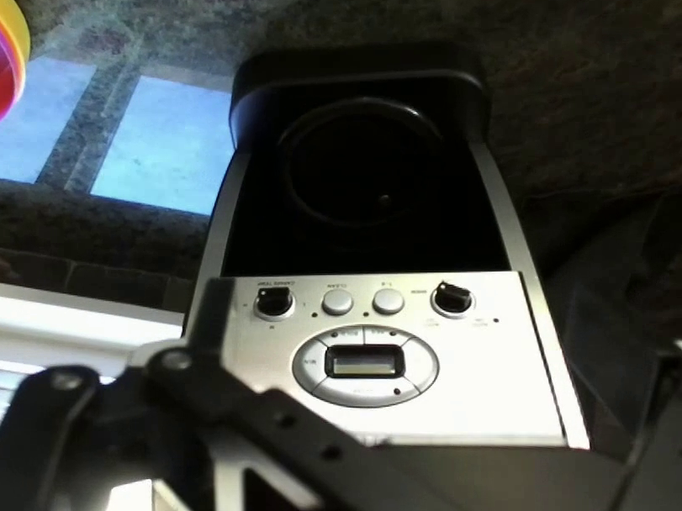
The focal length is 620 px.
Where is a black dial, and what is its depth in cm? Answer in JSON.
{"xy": [452, 300], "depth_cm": 28.9}
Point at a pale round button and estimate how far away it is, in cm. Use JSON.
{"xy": [336, 304], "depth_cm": 29.1}
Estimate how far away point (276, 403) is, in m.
0.10
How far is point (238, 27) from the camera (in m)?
0.46
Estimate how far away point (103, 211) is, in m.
0.60
